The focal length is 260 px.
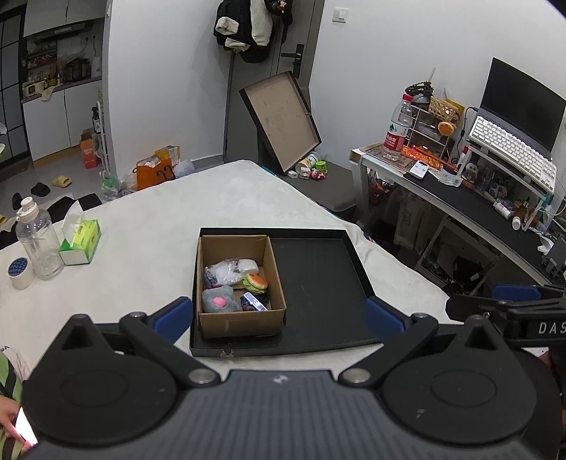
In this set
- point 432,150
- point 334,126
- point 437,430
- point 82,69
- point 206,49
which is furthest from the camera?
point 82,69

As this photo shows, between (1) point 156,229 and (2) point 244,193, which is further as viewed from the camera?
(2) point 244,193

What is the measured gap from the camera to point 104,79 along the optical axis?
3.813ft

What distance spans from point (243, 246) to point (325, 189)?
1.998 feet

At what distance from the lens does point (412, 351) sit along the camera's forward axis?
67 mm

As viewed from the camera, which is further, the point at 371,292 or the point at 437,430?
the point at 371,292

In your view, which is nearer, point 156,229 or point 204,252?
point 204,252

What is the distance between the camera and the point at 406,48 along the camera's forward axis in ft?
2.681

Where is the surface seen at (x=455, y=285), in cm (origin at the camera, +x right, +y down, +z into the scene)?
(71.1, 20.3, 88.0)

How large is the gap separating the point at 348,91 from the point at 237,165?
2.180 feet

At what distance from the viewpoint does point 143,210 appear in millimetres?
770

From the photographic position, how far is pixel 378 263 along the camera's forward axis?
70.6cm

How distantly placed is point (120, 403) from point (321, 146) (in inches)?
57.38

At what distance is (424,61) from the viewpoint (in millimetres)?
793

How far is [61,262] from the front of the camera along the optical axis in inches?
21.25

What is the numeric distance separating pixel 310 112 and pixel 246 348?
1.130 metres

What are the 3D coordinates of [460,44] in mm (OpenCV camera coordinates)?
(710, -749, 634)

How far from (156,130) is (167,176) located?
361mm

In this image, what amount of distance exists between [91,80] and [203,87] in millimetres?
1401

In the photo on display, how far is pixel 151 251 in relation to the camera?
639 millimetres

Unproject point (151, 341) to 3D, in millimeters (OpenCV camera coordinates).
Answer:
(-41, 34, 71)

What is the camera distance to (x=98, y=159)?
71.55 inches

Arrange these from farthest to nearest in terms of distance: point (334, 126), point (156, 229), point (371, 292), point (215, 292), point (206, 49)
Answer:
point (206, 49), point (334, 126), point (156, 229), point (371, 292), point (215, 292)
